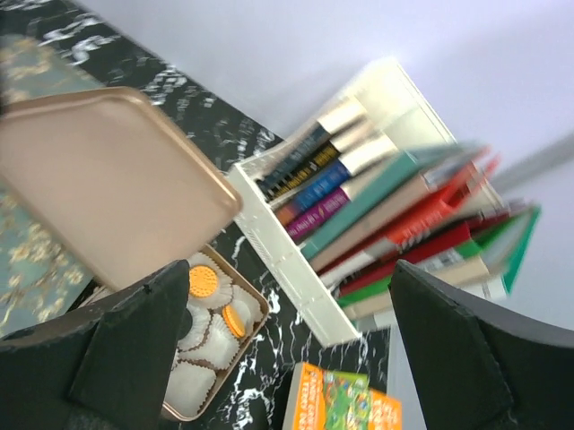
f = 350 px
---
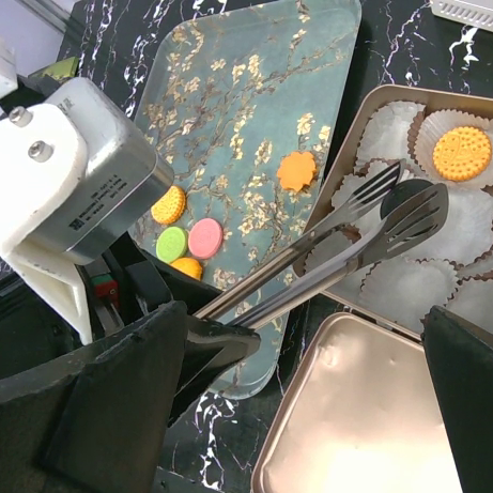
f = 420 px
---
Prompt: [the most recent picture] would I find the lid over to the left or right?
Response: Right

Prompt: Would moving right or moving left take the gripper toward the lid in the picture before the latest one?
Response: Left

